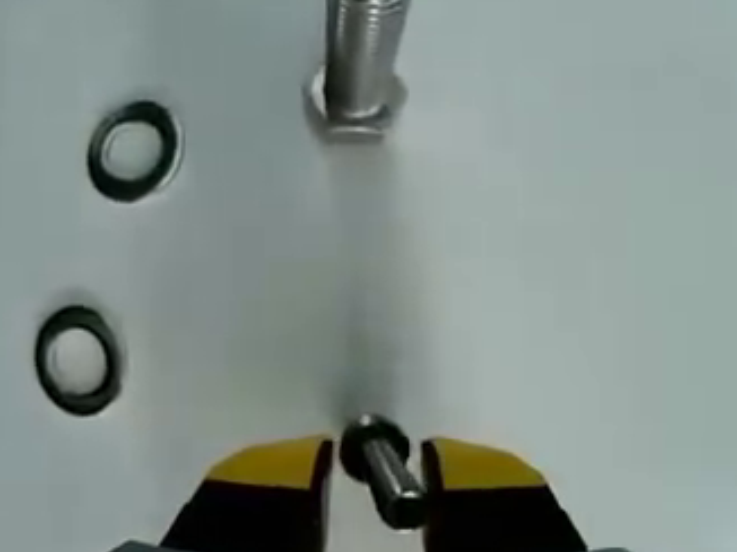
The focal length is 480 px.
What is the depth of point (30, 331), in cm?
13.2
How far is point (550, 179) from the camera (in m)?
0.156
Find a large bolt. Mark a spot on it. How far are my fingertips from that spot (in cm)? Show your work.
Where the fingertips would meet: at (371, 451), depth ≈ 12.5 cm
Large bolt: at (360, 39), depth ≈ 10.7 cm
Forward = object depth - fingertip depth = 10.7 - 12.5 = -1.8 cm
Right of the fingertips ≈ -0.3 cm
Down from the fingertips ≈ -10.7 cm
Straight-line distance = √(forward² + right² + down²) = √((-1.8)² + (-0.3)² + (-10.7)²) = 10.9 cm
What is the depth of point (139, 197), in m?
0.144
